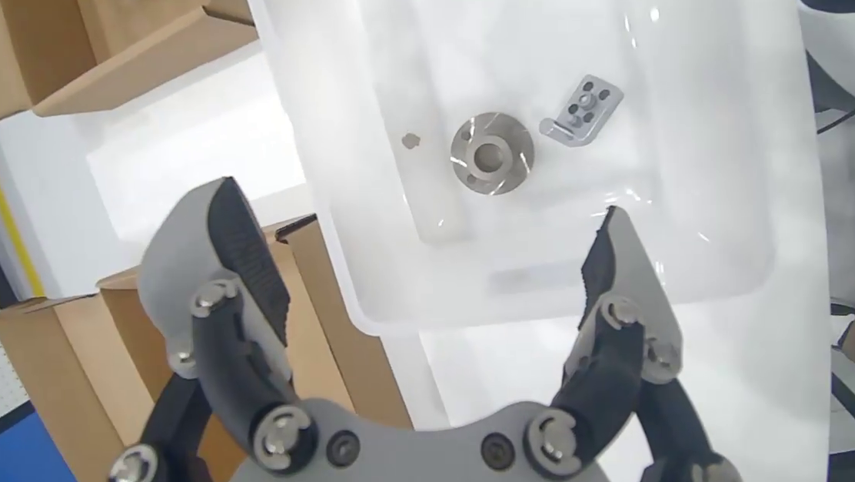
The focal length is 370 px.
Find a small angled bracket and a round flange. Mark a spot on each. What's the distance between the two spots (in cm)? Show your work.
Small angled bracket: pixel (583, 109), depth ~ 22.5 cm
Round flange: pixel (490, 154), depth ~ 24.3 cm
Difference in the image plane ~ 5.9 cm
Depth difference = 24.3 - 22.5 = 1.8 cm
Straight-line distance = sqrt(difference in the image plane**2 + depth difference**2) = sqrt(5.9**2 + 1.8**2) = 6.2 cm
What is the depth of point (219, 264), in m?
0.09
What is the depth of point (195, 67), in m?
0.29
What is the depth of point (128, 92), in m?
0.30
